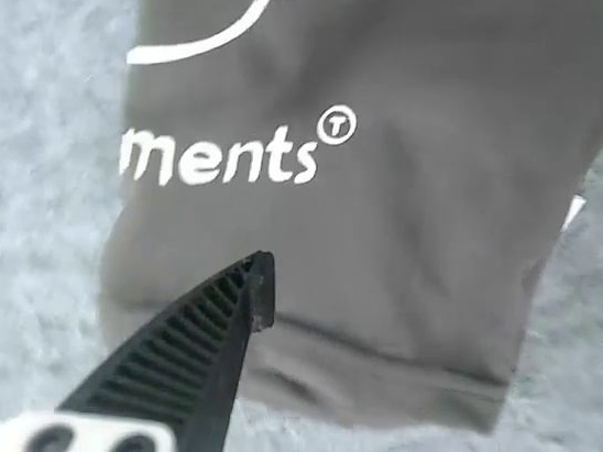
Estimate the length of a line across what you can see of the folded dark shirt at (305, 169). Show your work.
Real size ~ 16.2 cm
Endpoints: (124, 163), (582, 179)
Apparent size = sqrt((582 - 124)**2 + (179 - 163)**2) = 458 px
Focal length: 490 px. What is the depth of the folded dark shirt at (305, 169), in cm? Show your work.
Depth = focal length * real size / apparent size = 490 * 16.2 / 458 = 17.3 cm
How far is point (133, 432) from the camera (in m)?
0.071
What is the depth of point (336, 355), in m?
0.197
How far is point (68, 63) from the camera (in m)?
0.179
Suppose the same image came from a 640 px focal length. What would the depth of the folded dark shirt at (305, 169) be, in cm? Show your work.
Depth = focal length * real size / apparent size = 640 * 16.2 / 458 = 22.6 cm
